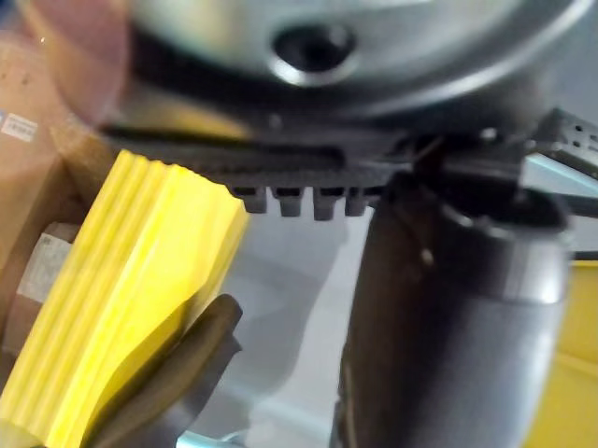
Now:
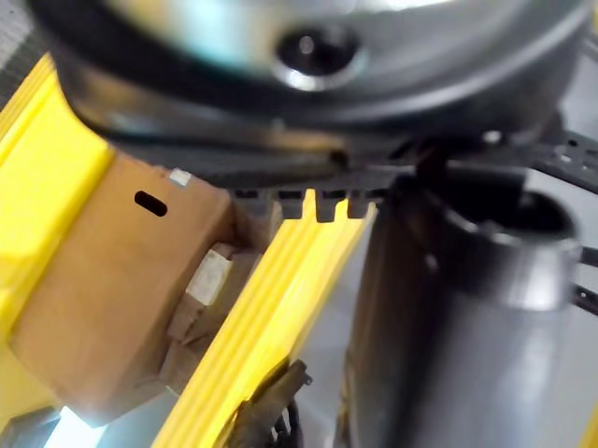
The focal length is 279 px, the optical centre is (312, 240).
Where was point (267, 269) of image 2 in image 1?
[89, 239]
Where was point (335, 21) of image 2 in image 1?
moved
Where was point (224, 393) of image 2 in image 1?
[56, 416]
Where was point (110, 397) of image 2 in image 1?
out of view
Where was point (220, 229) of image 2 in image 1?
[55, 203]
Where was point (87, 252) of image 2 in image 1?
out of view
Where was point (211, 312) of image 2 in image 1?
hidden
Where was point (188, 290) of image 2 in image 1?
[20, 291]
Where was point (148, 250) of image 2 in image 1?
out of view
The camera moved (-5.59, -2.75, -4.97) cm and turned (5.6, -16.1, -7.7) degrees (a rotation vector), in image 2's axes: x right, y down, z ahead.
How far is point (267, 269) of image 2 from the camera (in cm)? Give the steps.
Same point in image 1: (89, 239)
Lens distortion: small
With the camera's turn undone = (89, 239) rotated by (-5.6, 16.1, 7.7) degrees = (196, 244)
Parallax in x = 196 - 267 = -71 px
Pixels from centre = 196 - 312 = -116 px
Depth = (focal length * move right - pixels from centre * move ahead) / parallax = (279 * (-5.59) - (-116) * (-4.97)) / (-71) = (-1559.61 - 576.52) / (-71) = -2136.13 / (-71) = 30.1 cm
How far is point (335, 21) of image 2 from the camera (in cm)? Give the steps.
Same point in image 1: it moved, so can't triangulate
Depth by eye ≈ 3.9 cm
